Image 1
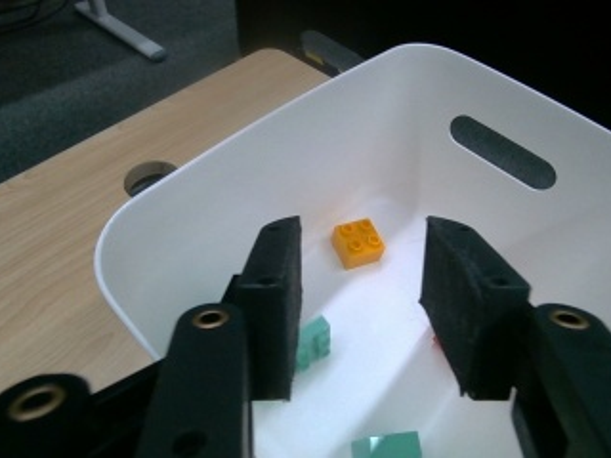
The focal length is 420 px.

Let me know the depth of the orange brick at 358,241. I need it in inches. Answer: 12.7
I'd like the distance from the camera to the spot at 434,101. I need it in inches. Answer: 11.8
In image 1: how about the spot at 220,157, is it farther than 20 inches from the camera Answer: No
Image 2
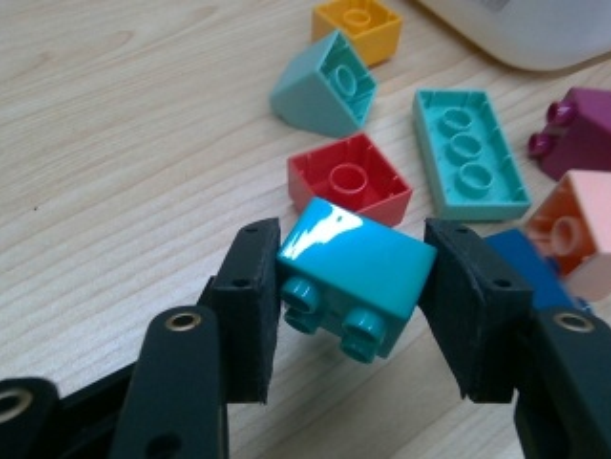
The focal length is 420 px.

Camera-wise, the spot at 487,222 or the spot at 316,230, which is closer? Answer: spot at 316,230
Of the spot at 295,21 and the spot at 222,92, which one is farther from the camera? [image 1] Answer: spot at 295,21
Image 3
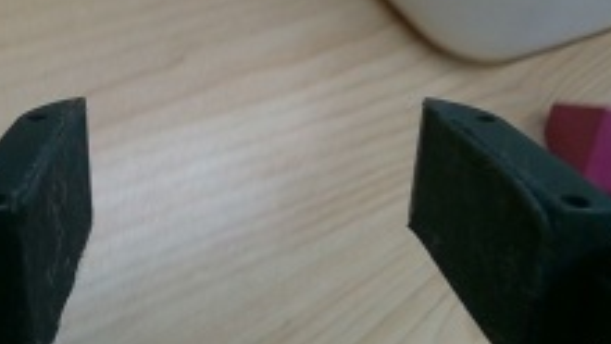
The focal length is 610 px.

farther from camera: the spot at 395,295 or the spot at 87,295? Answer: spot at 395,295
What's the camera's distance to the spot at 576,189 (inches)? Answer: 3.2
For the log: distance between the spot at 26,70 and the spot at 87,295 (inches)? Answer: 3.3
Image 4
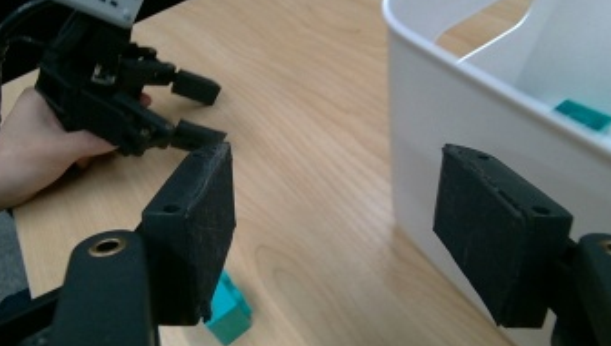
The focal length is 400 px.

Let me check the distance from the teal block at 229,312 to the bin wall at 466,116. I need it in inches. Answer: 5.9
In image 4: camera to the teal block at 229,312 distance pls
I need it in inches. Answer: 8.1
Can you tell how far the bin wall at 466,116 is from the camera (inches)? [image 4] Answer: 5.1
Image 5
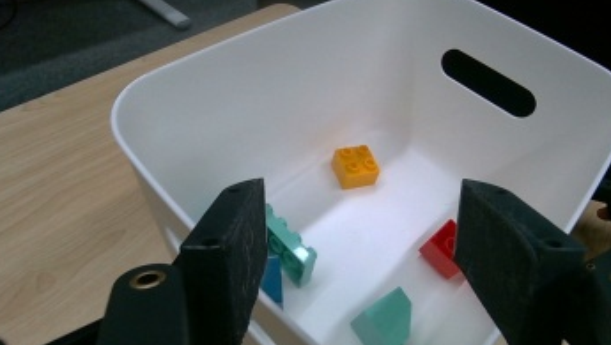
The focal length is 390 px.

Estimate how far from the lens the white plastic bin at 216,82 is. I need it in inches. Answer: 8.5
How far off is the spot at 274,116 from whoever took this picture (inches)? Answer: 10.8
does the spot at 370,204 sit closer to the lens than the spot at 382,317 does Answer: No
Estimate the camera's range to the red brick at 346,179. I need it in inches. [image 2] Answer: 5.8
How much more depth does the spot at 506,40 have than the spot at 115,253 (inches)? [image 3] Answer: 2.9
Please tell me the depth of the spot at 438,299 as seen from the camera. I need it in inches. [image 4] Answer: 8.8
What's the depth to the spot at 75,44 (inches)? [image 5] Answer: 57.8
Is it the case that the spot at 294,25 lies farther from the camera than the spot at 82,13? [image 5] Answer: No
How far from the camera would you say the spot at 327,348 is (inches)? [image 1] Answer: 11.2
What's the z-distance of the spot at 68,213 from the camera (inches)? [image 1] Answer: 13.7
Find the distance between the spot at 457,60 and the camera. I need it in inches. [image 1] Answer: 10.7
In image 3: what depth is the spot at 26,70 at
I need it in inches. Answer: 7.7
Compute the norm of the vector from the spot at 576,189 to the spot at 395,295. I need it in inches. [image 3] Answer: 4.8
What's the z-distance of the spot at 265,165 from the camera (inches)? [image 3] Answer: 8.1
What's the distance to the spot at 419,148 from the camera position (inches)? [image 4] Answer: 6.8
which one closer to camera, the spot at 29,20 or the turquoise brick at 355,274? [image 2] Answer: turquoise brick at 355,274
